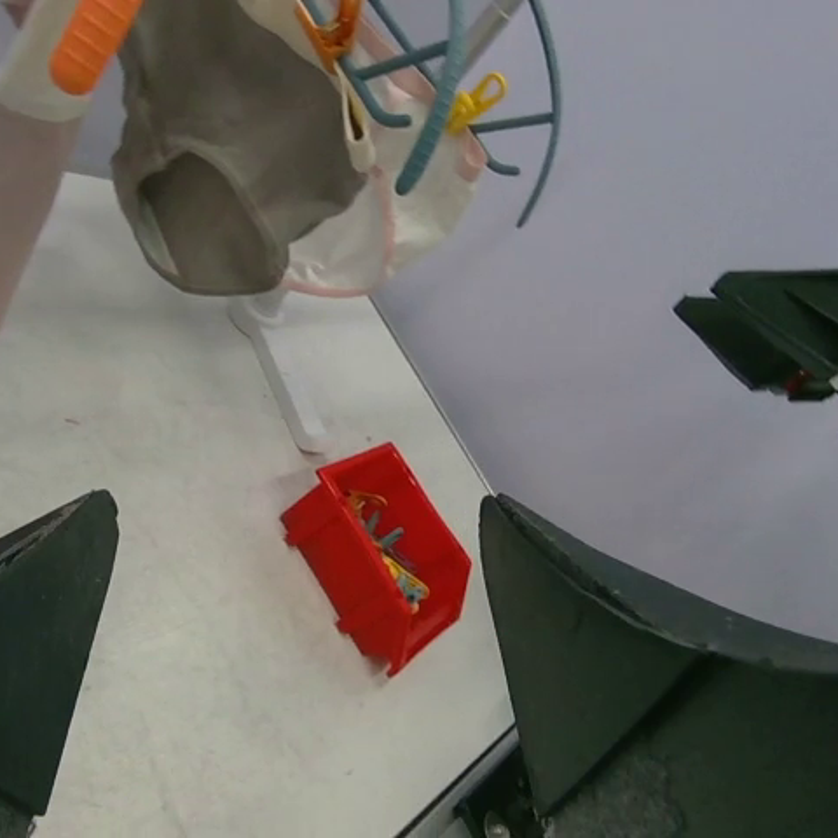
To approach the yellow clip @ (472, 103) from the side facing the orange clip @ (332, 39), do I come in from the left or right, in the camera view? Answer in JSON.
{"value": "left"}
If the photo were cut along a vertical line running between the orange clip @ (332, 39) and the yellow clip @ (472, 103), which piece would hold the orange clip @ (332, 39), the left or right one? Answer in JSON.
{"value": "left"}
